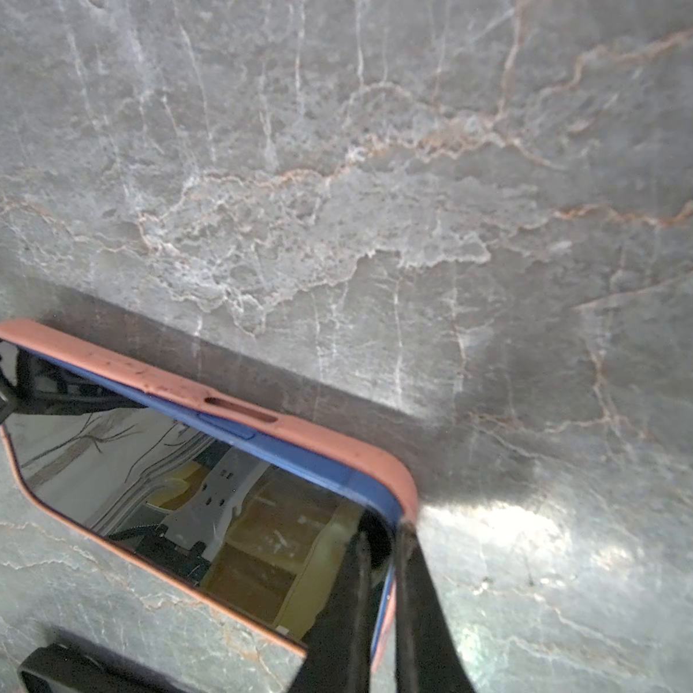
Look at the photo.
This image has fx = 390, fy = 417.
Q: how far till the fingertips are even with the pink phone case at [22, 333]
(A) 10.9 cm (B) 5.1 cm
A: B
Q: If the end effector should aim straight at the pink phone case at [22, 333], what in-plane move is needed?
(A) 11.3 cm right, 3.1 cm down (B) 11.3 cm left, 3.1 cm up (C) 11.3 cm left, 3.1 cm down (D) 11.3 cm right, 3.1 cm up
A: B
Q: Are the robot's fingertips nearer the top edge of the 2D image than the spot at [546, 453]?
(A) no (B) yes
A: A
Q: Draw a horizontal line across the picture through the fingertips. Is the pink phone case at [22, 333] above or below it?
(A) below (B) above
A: B
